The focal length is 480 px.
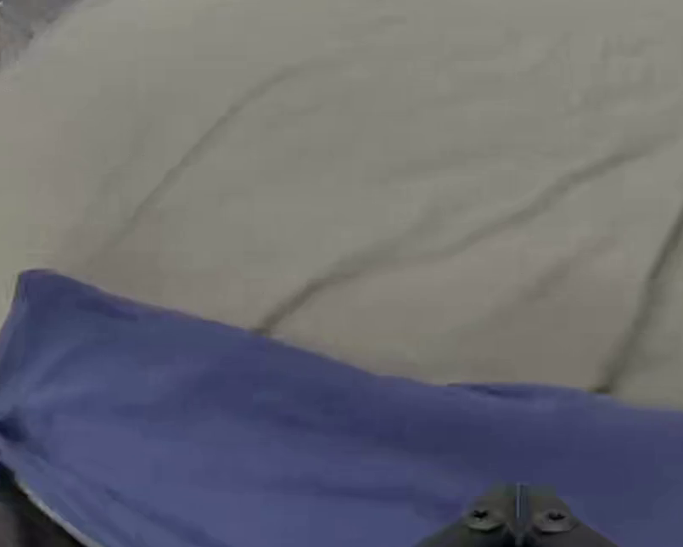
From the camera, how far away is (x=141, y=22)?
2.464ft

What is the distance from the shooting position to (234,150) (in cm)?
42.1

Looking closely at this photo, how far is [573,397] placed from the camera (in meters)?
0.210

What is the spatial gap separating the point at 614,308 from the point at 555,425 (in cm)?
8.7

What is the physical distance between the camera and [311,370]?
0.858 feet

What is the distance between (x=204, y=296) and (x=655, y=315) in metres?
0.285

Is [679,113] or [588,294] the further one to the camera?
[679,113]

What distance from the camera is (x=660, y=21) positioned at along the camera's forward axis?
1.383 feet

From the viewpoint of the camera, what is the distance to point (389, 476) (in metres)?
0.213

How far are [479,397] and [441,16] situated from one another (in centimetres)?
45.3

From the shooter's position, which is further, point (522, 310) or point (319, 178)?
point (319, 178)

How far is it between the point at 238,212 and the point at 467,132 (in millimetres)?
187

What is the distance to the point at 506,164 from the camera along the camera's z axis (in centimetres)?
32.9

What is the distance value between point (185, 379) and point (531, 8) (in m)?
0.517

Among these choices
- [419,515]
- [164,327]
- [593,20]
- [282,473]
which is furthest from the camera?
[593,20]

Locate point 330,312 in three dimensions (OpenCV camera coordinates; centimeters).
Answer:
(-0.7, 2.3, 29.0)

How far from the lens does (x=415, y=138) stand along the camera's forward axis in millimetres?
370

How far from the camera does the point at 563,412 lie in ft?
0.658

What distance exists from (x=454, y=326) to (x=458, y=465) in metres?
0.082

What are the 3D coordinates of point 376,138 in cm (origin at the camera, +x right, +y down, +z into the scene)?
(2.4, -10.7, 38.1)

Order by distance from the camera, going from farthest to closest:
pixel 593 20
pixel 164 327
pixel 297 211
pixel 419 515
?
pixel 593 20, pixel 297 211, pixel 164 327, pixel 419 515

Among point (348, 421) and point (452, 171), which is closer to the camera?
point (348, 421)

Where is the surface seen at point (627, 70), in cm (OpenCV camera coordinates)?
(25.5, -19.8, 37.0)
